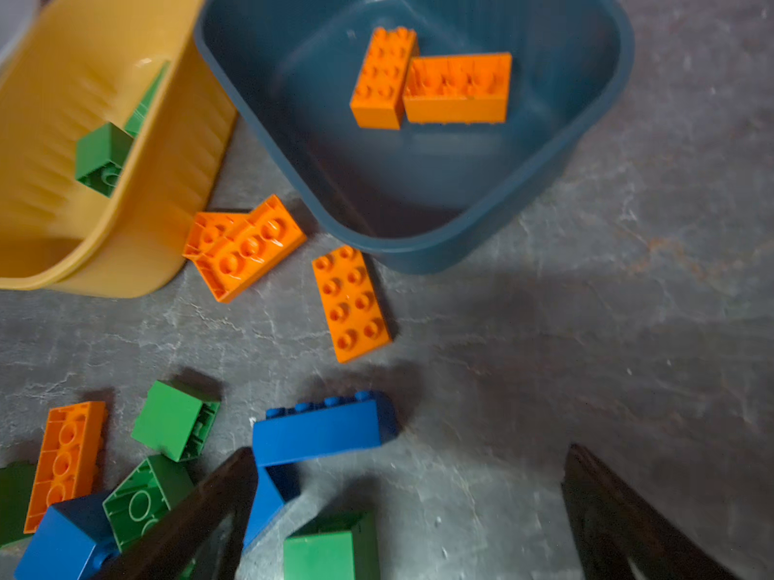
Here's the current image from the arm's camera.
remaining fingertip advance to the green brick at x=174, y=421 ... 7.3 centimetres.
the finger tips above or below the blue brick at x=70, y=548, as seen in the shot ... Above.
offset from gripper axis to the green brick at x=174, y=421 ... 13.1 centimetres to the left, 6.4 centimetres down.
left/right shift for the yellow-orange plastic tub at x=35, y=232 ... 29.1 centimetres to the left.
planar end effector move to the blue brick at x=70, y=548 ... 16.3 centimetres to the left, 9.5 centimetres down.
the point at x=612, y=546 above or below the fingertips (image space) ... Below.
